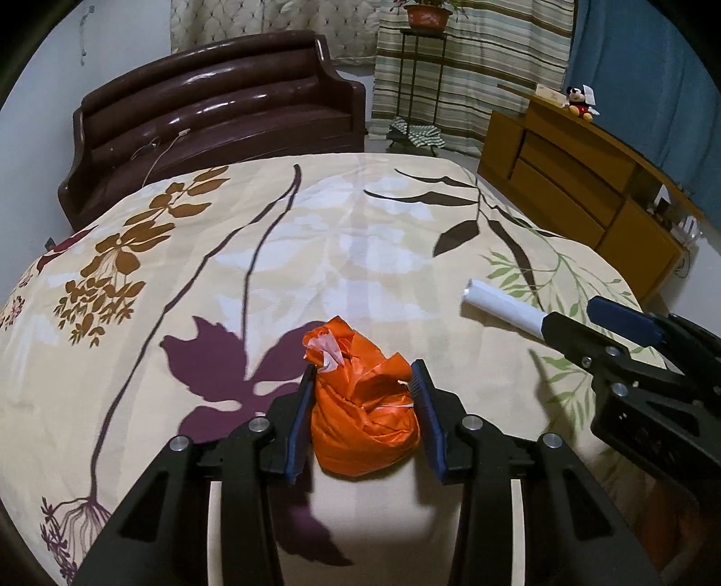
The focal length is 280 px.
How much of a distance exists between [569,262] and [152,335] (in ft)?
1.066

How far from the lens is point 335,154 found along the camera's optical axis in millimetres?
336

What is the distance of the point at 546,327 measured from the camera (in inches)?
4.75

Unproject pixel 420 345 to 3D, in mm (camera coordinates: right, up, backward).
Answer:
(29, -22, -140)

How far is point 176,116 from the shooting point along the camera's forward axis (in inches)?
44.70

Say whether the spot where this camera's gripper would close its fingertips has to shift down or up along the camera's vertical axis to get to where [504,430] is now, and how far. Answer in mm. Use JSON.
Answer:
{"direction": "down", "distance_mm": 27}

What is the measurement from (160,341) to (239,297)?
5.8cm

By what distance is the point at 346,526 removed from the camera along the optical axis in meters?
0.085

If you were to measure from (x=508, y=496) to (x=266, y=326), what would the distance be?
5.23 inches

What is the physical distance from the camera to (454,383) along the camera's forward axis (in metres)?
0.128

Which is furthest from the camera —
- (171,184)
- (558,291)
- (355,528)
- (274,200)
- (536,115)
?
(536,115)

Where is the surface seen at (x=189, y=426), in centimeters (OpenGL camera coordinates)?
(-8.5, -5.9, -10.4)

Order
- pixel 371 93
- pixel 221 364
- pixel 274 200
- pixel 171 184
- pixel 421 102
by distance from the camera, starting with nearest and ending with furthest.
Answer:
pixel 221 364, pixel 274 200, pixel 171 184, pixel 421 102, pixel 371 93

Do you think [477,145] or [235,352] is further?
[477,145]

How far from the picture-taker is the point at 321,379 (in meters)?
0.096

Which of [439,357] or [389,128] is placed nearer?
[439,357]

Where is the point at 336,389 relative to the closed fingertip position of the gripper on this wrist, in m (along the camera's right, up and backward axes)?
(-0.010, 0.005, 0.038)

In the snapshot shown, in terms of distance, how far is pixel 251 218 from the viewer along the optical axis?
216mm

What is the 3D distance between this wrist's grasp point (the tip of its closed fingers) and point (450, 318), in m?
0.060

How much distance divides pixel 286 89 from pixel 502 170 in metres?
1.505

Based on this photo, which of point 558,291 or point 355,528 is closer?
point 355,528

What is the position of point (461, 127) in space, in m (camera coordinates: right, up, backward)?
(0.726, 1.321, -1.682)

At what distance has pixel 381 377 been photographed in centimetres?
9.4

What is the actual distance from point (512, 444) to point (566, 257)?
0.209 metres

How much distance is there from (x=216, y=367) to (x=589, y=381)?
21.9 cm

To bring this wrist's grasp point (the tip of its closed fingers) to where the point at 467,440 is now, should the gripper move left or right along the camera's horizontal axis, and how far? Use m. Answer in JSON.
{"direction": "right", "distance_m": 0.031}

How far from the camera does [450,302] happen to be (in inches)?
6.30
